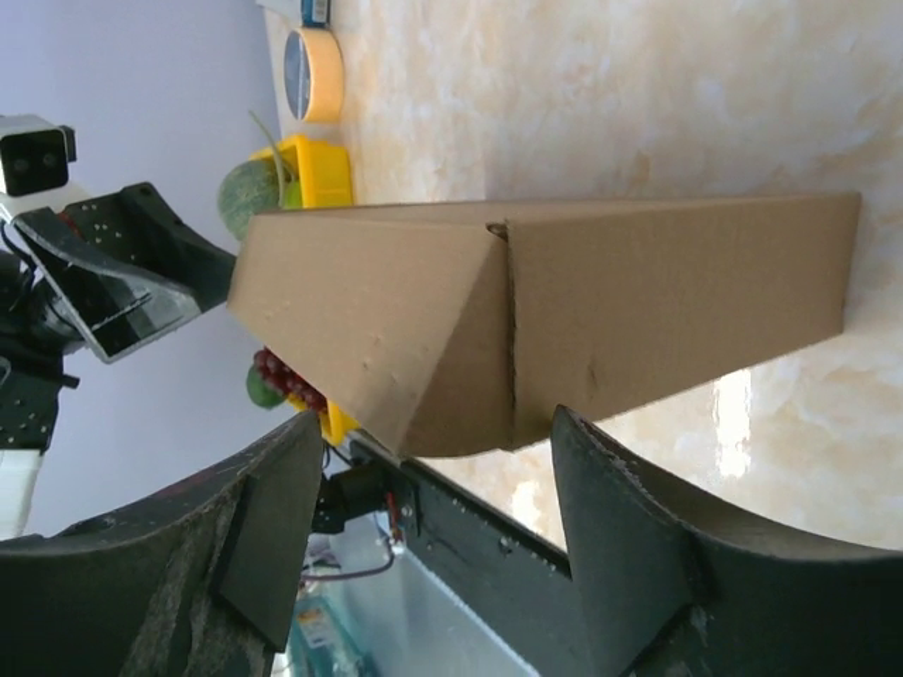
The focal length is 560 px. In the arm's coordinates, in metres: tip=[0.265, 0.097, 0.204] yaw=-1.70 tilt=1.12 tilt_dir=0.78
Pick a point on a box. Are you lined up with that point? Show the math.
Box: pixel (446, 323)
Going straight down, the gripper lands at: (437, 418)
Error right in the picture ~ 0.008 m
Error up in the picture ~ 0.028 m
Picture right, in the arm's axes = (cos(yaw), sin(yaw)) = (cos(-1.70), sin(-1.70)) = (-0.129, -0.992)
Picture up, in the arm's axes = (-sin(yaw), cos(yaw)) = (0.992, -0.129)
Move = error right * picture right + error up * picture up = 0.008 * (-0.129, -0.992) + 0.028 * (0.992, -0.129) = (0.027, -0.012) m
Target = tip + move = (0.265, 0.097) + (0.027, -0.012) = (0.292, 0.085) m
Distance to move = sqrt(0.027**2 + (-0.012)**2) = 0.030 m
Lined up (within 0.02 m)? 0.030 >= 0.02, so no
